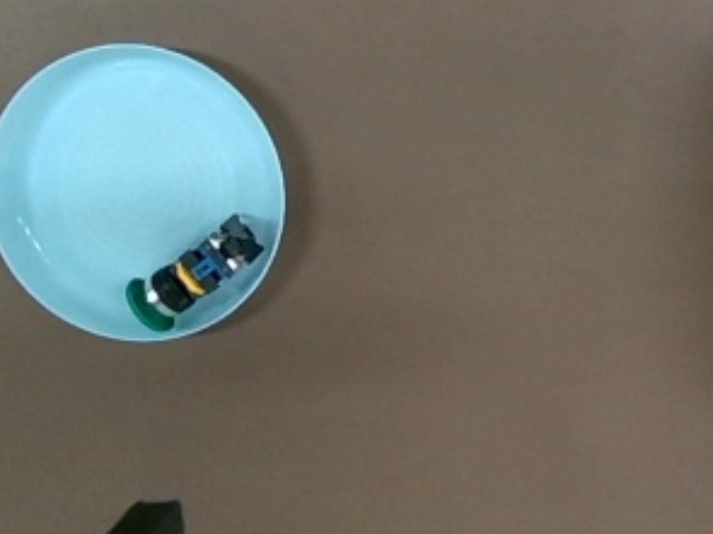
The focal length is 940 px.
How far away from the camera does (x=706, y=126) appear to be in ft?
1.79

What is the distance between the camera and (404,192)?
23.23 inches

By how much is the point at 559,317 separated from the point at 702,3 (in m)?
0.21

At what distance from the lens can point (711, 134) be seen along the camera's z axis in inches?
21.48

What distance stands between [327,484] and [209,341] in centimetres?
12.2

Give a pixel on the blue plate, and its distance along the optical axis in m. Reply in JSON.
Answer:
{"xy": [88, 160], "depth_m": 0.620}

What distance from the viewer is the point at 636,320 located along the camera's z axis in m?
0.58

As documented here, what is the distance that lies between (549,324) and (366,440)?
0.469 feet

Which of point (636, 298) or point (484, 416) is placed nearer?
point (636, 298)

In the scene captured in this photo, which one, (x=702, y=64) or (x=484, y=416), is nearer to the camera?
(x=702, y=64)

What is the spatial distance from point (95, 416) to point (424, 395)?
0.22 metres

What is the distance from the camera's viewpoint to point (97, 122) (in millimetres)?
613

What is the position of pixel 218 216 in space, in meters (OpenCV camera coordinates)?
(-0.084, -0.033, 0.613)

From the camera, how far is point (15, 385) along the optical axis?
2.194 feet

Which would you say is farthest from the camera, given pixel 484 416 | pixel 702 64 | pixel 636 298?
pixel 484 416

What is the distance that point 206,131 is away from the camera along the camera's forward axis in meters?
0.60

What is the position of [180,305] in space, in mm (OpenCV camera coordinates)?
(-104, 22, 600)

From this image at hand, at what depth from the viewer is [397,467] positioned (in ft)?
2.08
